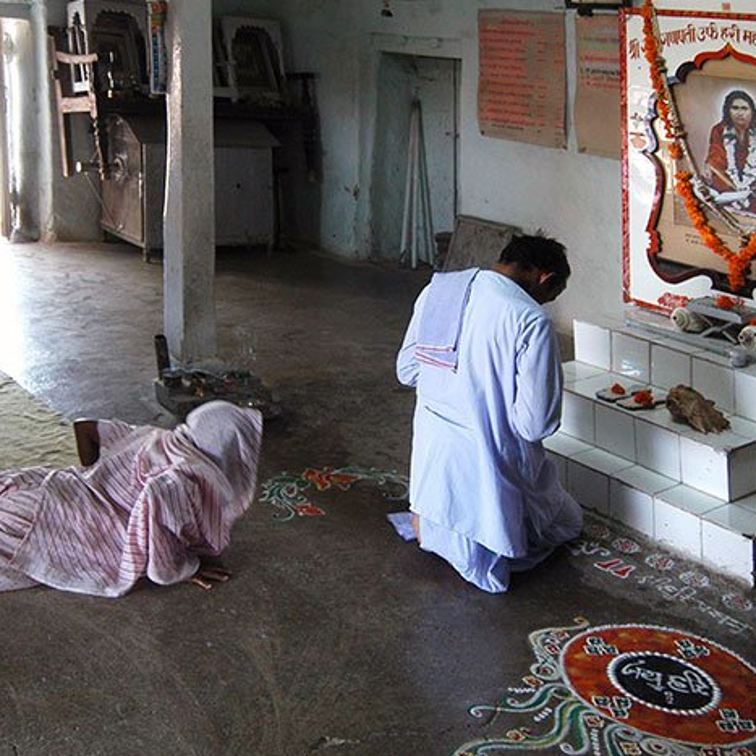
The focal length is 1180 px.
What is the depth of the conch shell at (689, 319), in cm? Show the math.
Endpoints: (672, 311), (704, 330)
Actual span ~ 18.2 cm
Span in pixels = sqrt((704 - 672)**2 + (330 - 311)**2) = 37 px
Depth = focal length * actual span / span in pixels = 1180 * 18.2 / 37 = 580.4 cm
